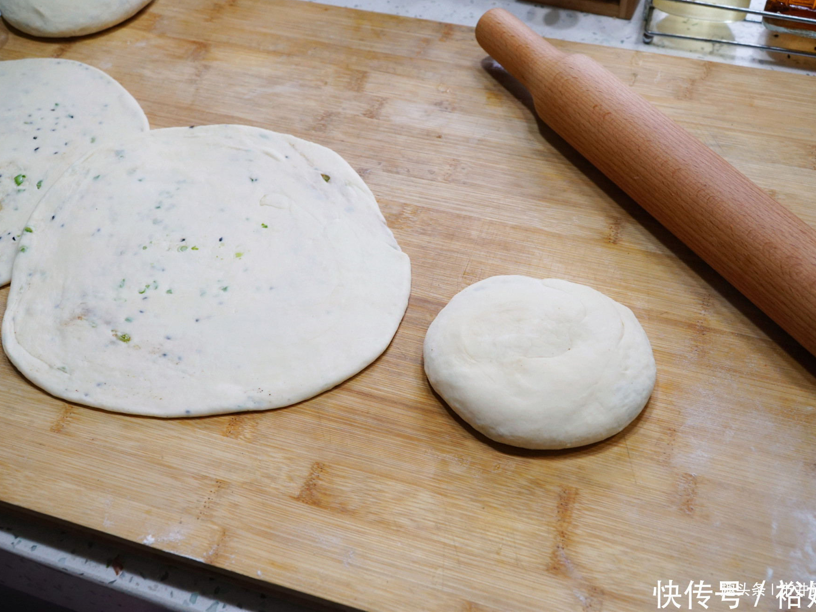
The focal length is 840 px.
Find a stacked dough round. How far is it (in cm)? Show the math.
Location: (203, 276)
Edges: (8, 301), (401, 253)
Apparent size = sqrt((401 - 8)^2 + (301 - 253)^2) = 396 px
Actual size: about 21.5 cm
Distance = focal length * actual size / apparent size = 840 * 21.5 / 396 = 45.6 cm
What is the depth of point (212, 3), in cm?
62.7
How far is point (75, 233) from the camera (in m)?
0.47
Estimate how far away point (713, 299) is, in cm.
46.0
